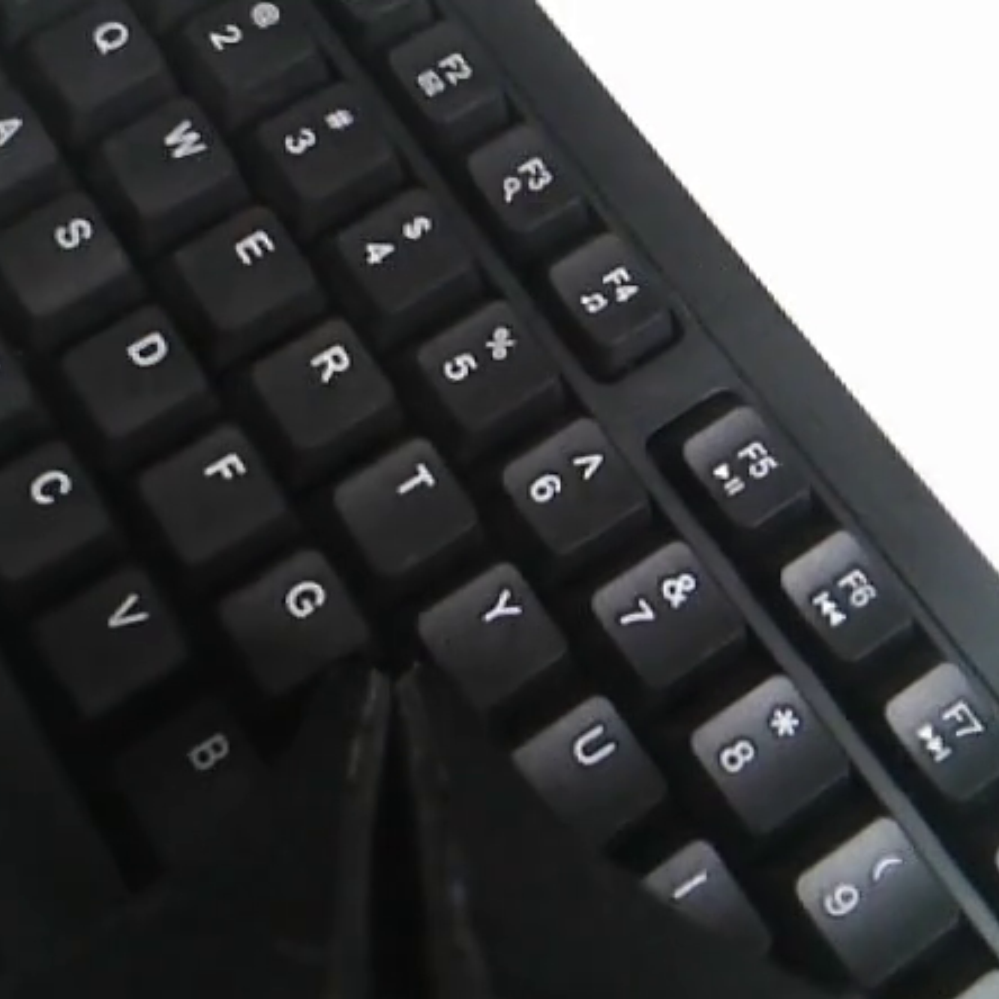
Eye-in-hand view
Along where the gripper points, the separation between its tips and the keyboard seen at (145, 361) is 1.4 inches.
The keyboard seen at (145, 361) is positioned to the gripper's left.
